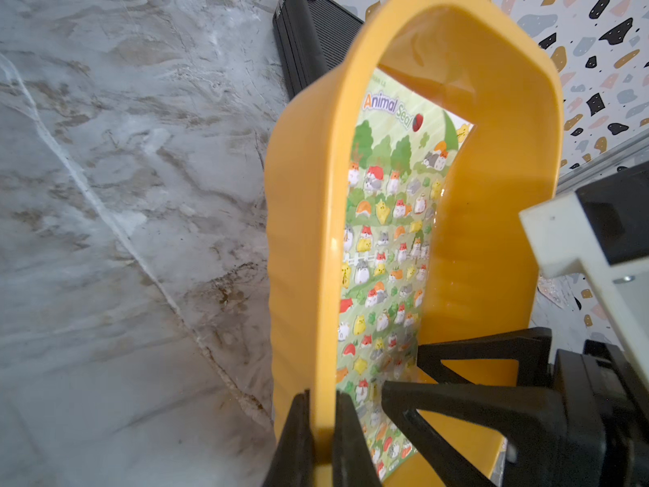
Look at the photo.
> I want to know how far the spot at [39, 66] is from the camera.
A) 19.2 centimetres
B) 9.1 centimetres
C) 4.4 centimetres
A) 19.2 centimetres
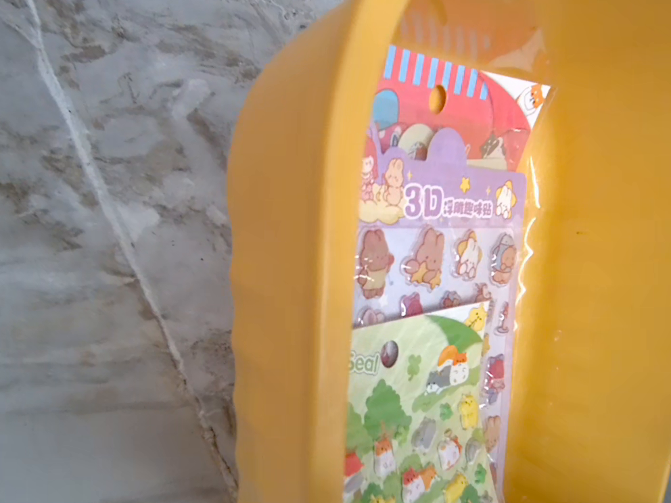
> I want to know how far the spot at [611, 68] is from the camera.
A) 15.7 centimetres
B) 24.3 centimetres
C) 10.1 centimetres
A) 15.7 centimetres
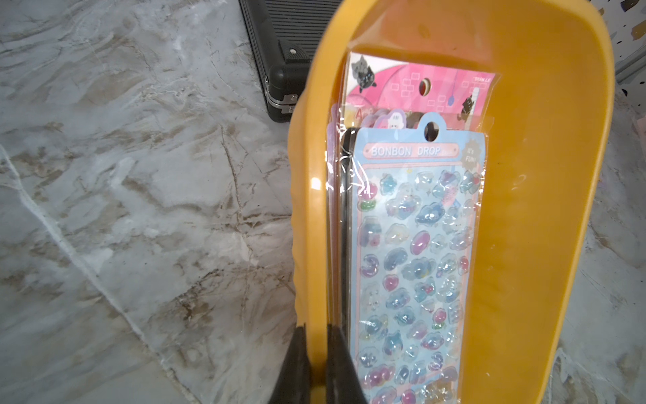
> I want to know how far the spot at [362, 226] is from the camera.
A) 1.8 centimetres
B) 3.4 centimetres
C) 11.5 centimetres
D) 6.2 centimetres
C) 11.5 centimetres
